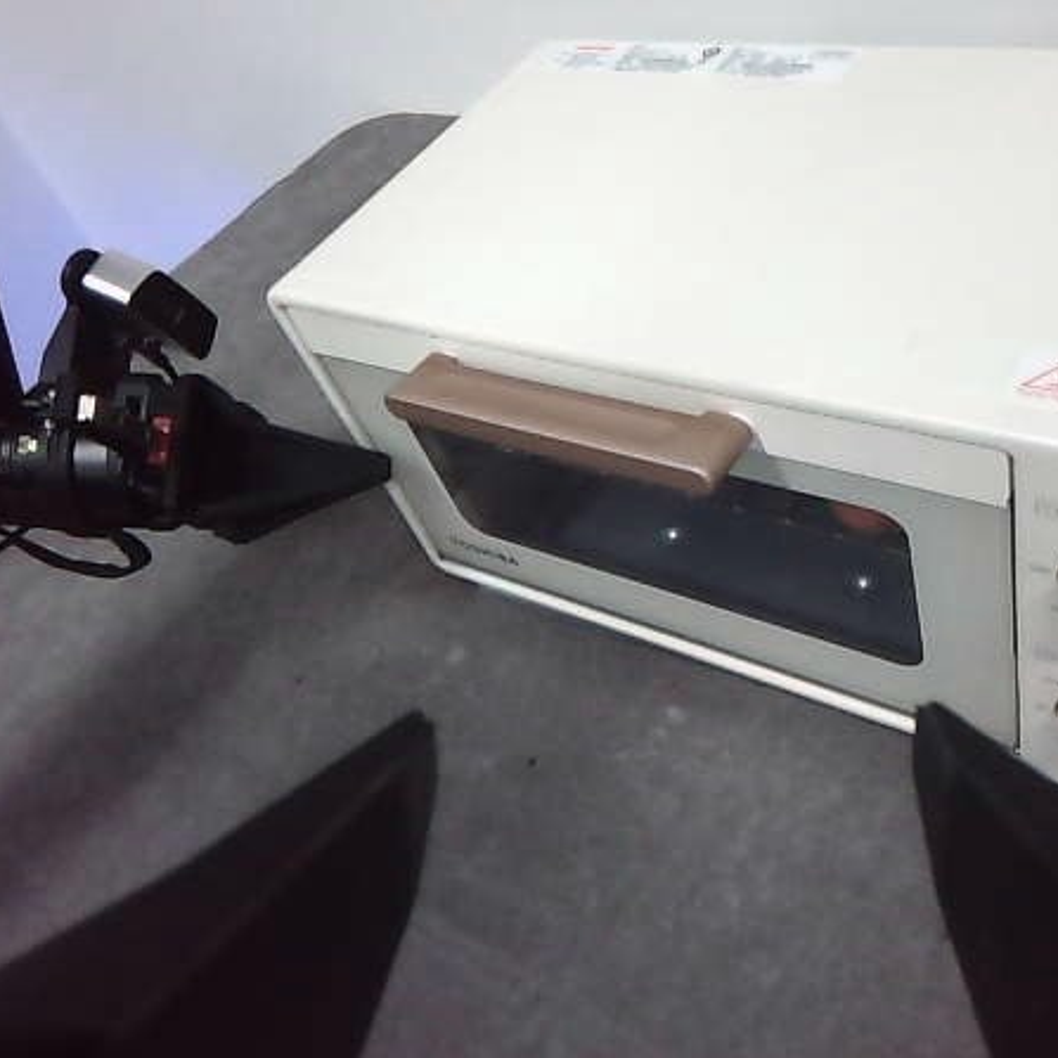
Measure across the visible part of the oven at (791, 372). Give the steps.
Physical size ~ 26.7 cm
Edge pixels: (720, 667), (869, 50)
Size in the image = sqrt((869 - 720)**2 + (667 - 50)**2) = 635 px
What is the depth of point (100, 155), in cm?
120.2
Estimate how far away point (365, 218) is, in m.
0.441
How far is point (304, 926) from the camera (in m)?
0.088
